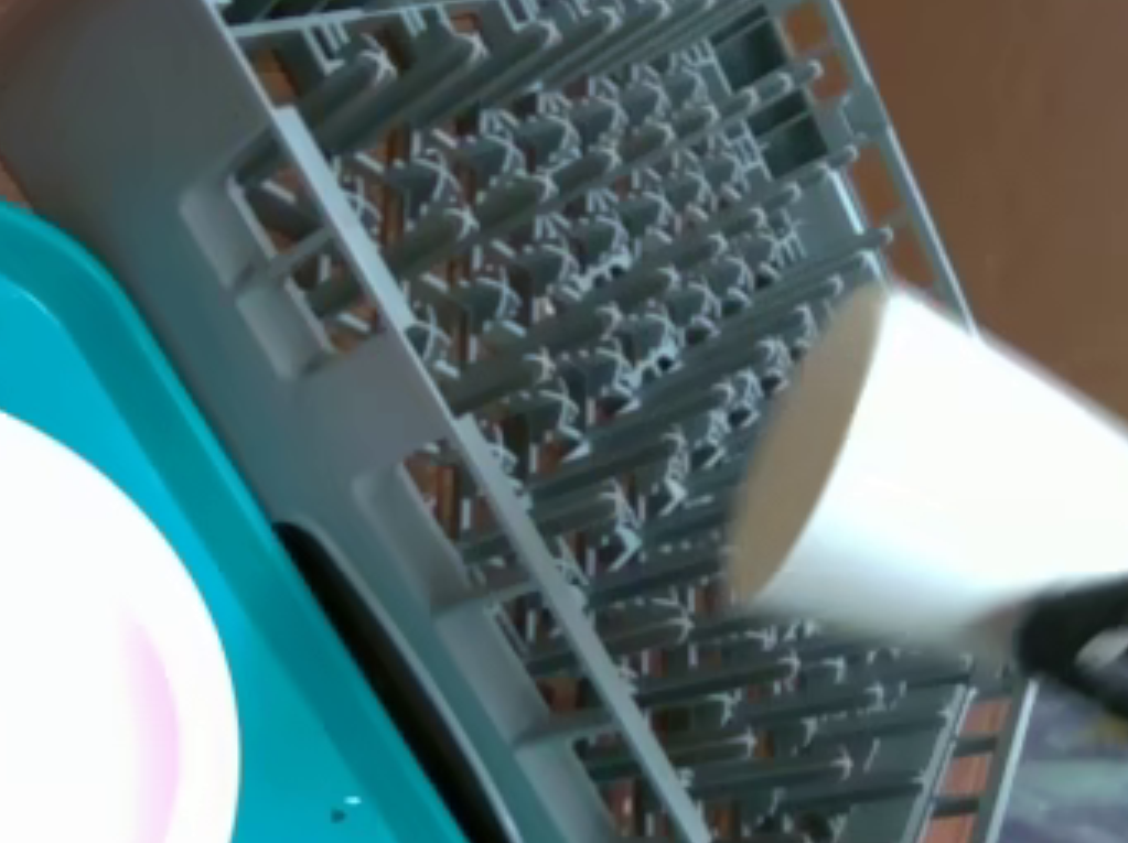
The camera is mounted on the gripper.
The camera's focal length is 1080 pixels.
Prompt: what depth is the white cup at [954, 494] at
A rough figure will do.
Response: Measured from the camera, the white cup at [954, 494] is 22 centimeters away.

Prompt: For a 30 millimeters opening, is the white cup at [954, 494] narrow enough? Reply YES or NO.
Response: NO.

